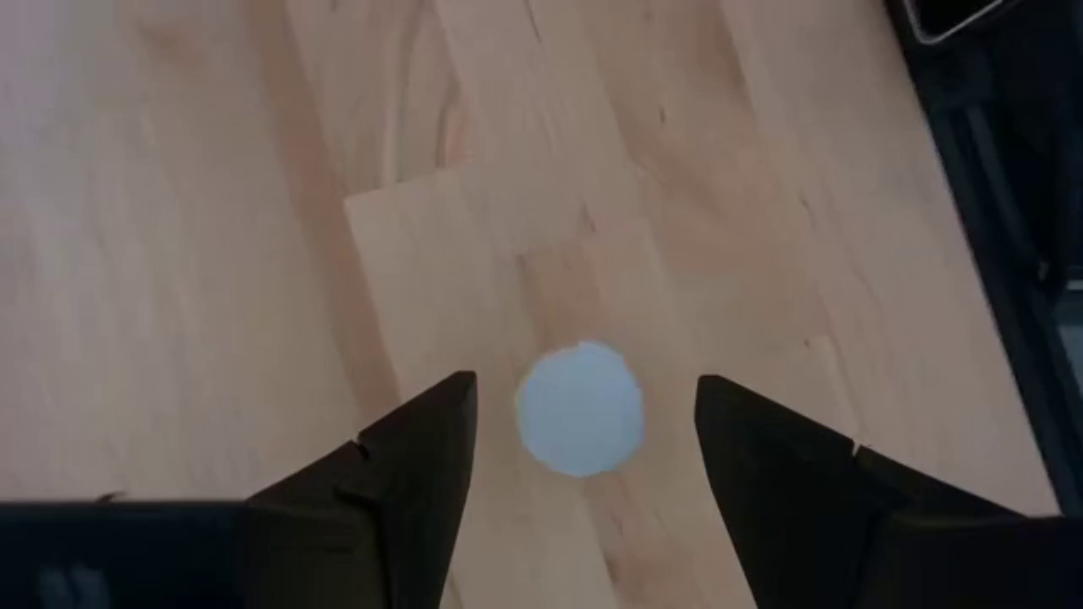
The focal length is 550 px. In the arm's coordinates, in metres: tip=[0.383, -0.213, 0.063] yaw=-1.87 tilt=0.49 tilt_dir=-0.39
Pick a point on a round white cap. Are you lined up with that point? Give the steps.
Round white cap: pixel (579, 406)
Going straight down, the gripper lands at: (591, 403)
Error right in the picture ≈ -0.003 m
Error up in the picture ≈ -0.001 m
Picture right, in the arm's axes = (cos(yaw), sin(yaw)) = (cos(-1.87), sin(-1.87)) = (-0.295, -0.956)
Picture up, in the arm's axes = (-sin(yaw), cos(yaw)) = (0.956, -0.295)
Move = error right × picture right + error up × picture up = -0.003 × (-0.295, -0.956) + (-0.001) × (0.956, -0.295) = (0.000, 0.003) m
Goal = tip + move = (0.383, -0.213) + (0.000, 0.003) = (0.383, -0.210) m
Distance to move = √(0.000² + 0.003²) = 0.003 m
Lined up (within 0.02 m)? 0.003 < 0.02, so yes
